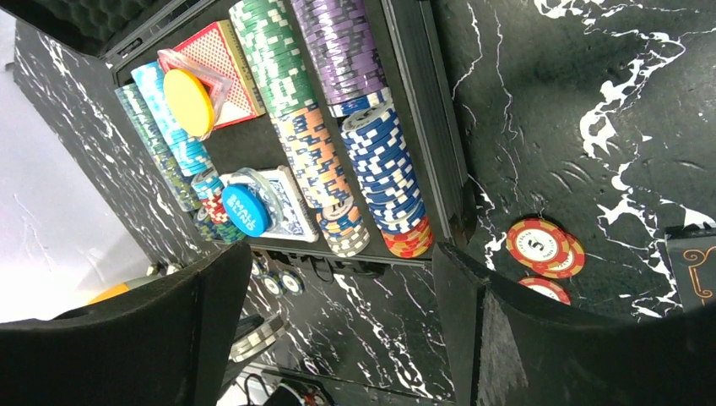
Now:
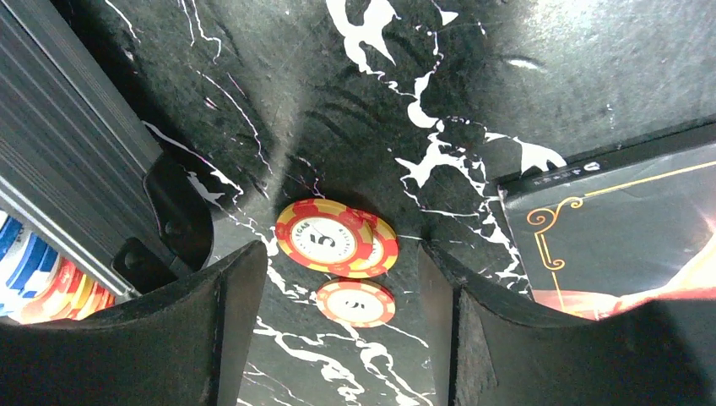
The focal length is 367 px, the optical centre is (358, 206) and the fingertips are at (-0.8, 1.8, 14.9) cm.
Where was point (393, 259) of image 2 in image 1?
[578, 268]
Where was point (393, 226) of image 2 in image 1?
[584, 245]
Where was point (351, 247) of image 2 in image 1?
[553, 253]
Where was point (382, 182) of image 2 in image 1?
[584, 216]
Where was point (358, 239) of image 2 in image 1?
[559, 248]
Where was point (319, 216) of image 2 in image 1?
[539, 229]
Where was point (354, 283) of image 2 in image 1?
[545, 281]
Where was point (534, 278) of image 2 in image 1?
[687, 305]
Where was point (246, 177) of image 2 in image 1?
[501, 199]
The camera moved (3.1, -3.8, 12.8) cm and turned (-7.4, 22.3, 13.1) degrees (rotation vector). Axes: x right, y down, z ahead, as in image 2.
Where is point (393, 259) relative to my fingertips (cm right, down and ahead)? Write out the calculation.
In image 1: (578, 268)
Lens distortion: small
Without the rotation = (578, 268) rotated by (7.4, -22.3, -13.1) degrees = (416, 186)
Shift in y = 186 - 259 = -73 px
Pixels from centre = 186 - 206 = -20 px
Depth = (focal length × move down - pixels from centre × move ahead) / shift = (367 × (-3.8) - (-20) × 12.8) / (-73) = (-1394.6 - (-256)) / (-73) = -1138.6 / (-73) = 15.6 cm
Right of the camera = (x - centre x) × depth / focal length = (393 - 358) × 15.6 / 367 = 1.5 cm
Down from the camera = (y - centre y) × depth / focal length = (259 - 206) × 15.6 / 367 = 2.3 cm
From the fingertips = (right, down, depth) - fingertips = (1.5, 2.3, 15.6) - (-0.8, 1.8, 14.9) = (2.3, 0.5, 0.7) cm
Is that point where the fingertips would close? maybe
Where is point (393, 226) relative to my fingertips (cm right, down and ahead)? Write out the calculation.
In image 1: (584, 245)
Lens distortion: small
Without the rotation = (584, 245) rotated by (7.4, -22.3, -13.1) degrees = (417, 165)
Shift in y = 165 - 226 = -61 px
Pixels from centre = 165 - 206 = -41 px
Depth = (focal length × move down - pixels from centre × move ahead) / shift = (367 × (-3.8) - (-41) × 12.8) / (-61) = (-1394.6 - (-524.8)) / (-61) = -869.8 / (-61) = 14.3 cm
Right of the camera = (x - centre x) × depth / focal length = (393 - 358) × 14.3 / 367 = 1.4 cm
Down from the camera = (y - centre y) × depth / focal length = (226 - 206) × 14.3 / 367 = 0.8 cm
From the fingertips = (right, down, depth) - fingertips = (1.4, 0.8, 14.3) - (-0.8, 1.8, 14.9) = (2.2, -1.0, -0.6) cm
Is that point where the fingertips would close? maybe
